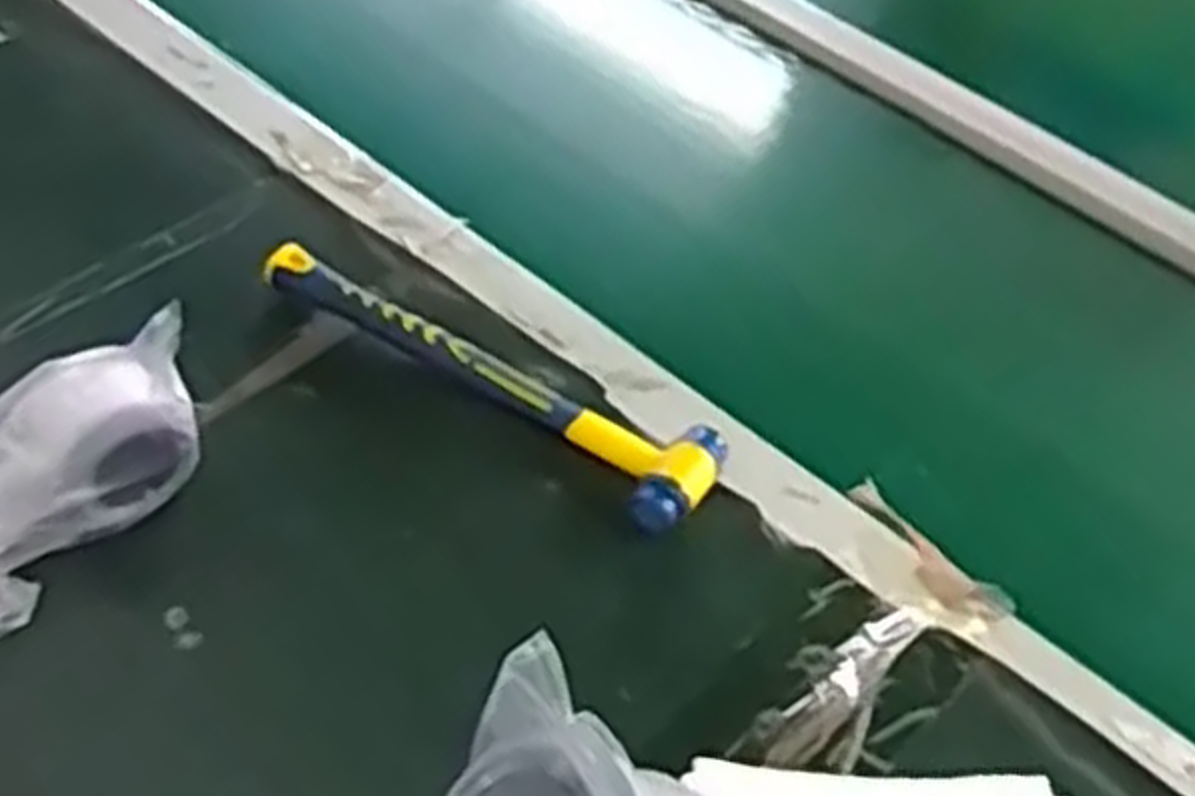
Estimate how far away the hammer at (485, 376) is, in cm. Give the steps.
Edges: (264, 280), (718, 484)
Actual size across the line of sight: about 24.1 cm
Apparent size = sqrt((718 - 264)^2 + (484 - 280)^2) = 498 px
Focal length: about 1450 px
Distance = focal length * actual size / apparent size = 1450 * 24.1 / 498 = 70.2 cm
